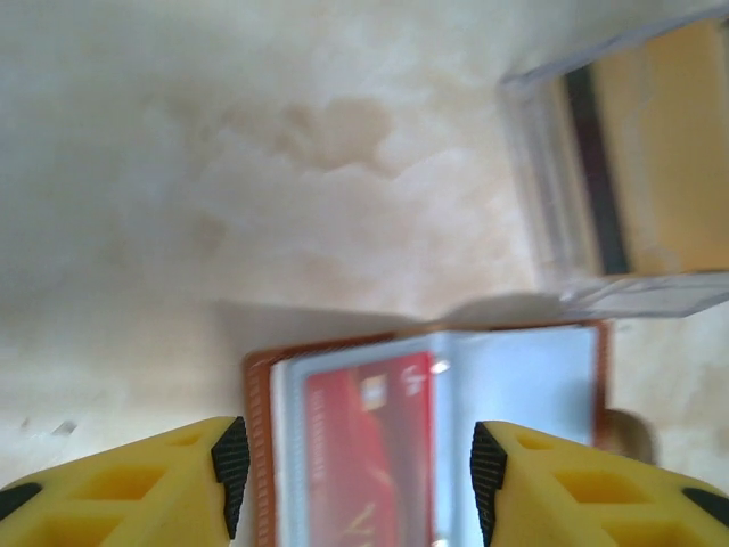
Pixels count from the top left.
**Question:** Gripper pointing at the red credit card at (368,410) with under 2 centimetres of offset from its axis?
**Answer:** no

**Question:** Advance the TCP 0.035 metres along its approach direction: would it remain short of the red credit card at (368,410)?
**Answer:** yes

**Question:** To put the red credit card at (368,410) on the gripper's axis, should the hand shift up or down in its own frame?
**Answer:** down

